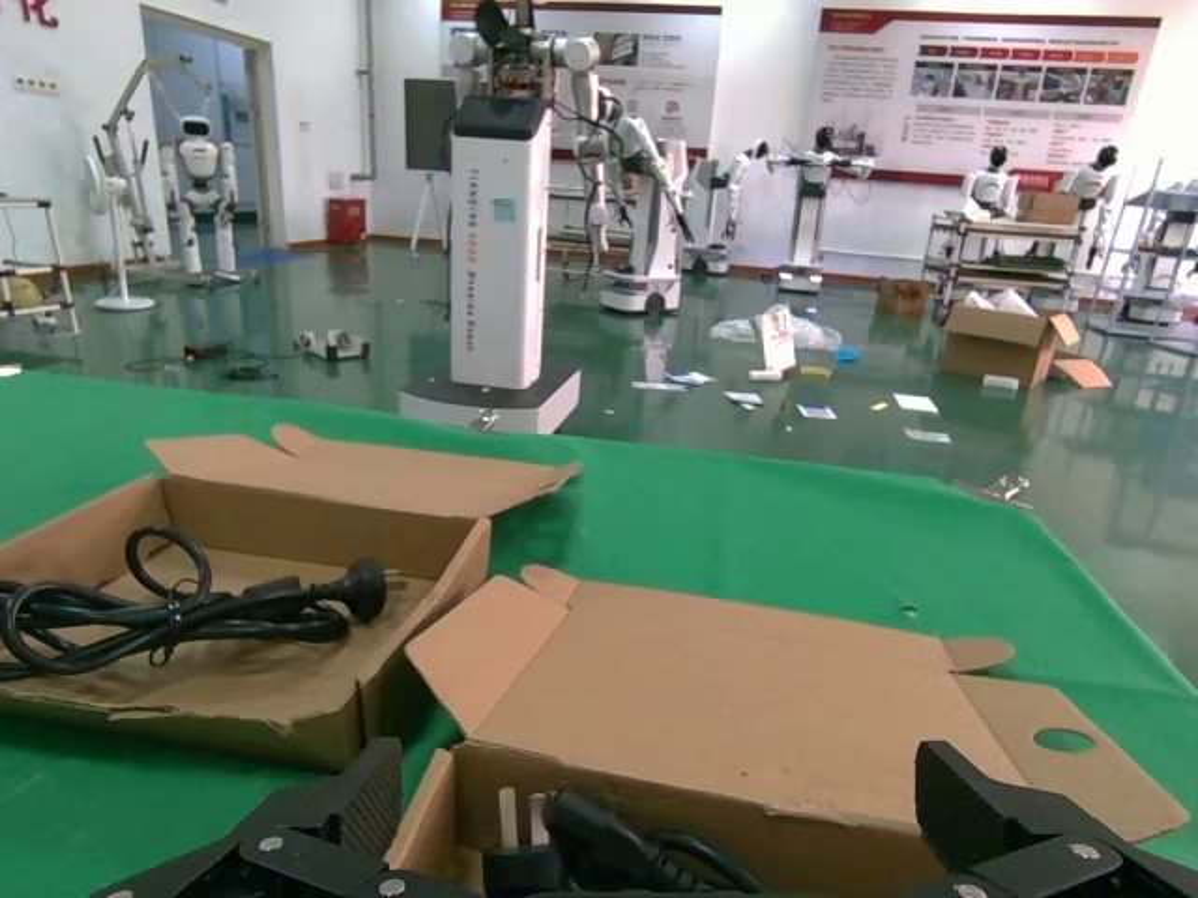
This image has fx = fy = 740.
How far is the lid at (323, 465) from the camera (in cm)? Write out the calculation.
Real size: about 31.0 cm
Opposite edges: (148, 441), (542, 495)
Size in pixels = sqrt((542 - 148)^2 + (495 - 441)^2) = 398 px
Depth = focal length * real size / size in pixels = 740 * 31.0 / 398 = 57.6 cm
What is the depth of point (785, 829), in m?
0.271
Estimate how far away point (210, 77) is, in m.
6.093
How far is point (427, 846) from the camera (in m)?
0.256
